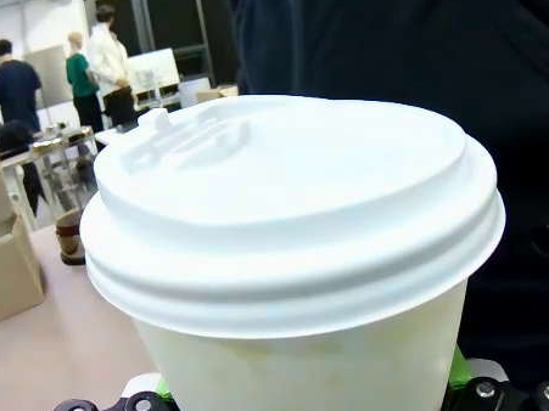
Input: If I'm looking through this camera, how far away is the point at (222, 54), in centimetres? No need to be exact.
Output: 684 centimetres
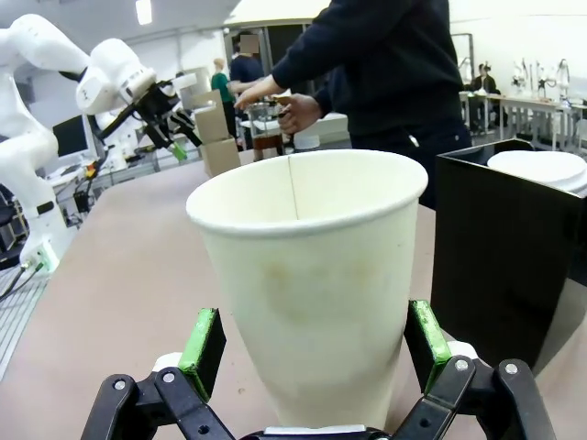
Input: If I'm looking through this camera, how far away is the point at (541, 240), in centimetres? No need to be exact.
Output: 15 centimetres
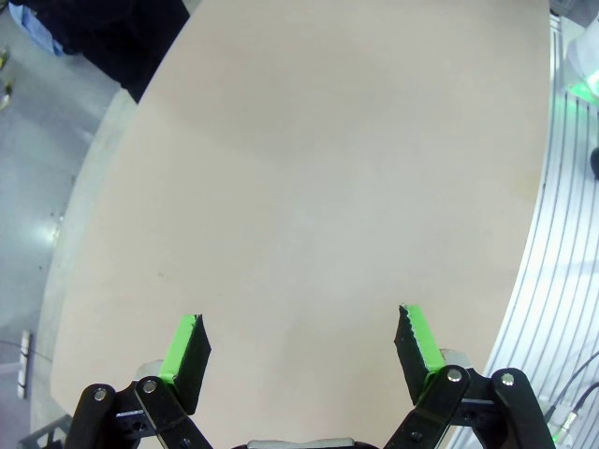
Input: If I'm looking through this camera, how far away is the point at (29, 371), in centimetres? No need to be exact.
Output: 150 centimetres
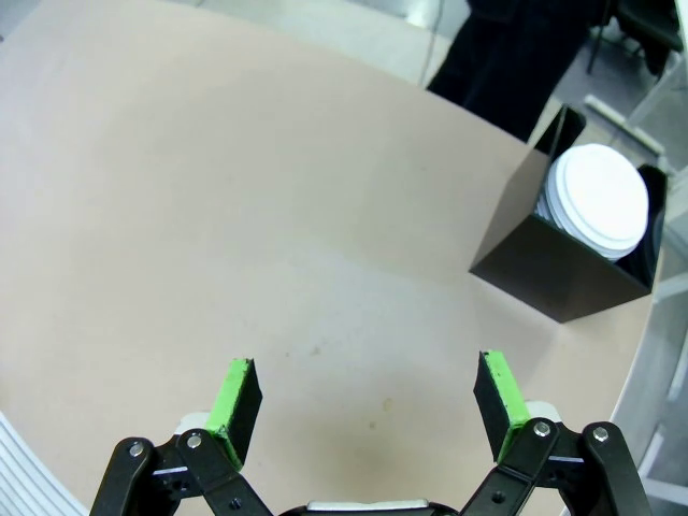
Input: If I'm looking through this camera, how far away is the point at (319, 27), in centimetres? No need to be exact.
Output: 157 centimetres
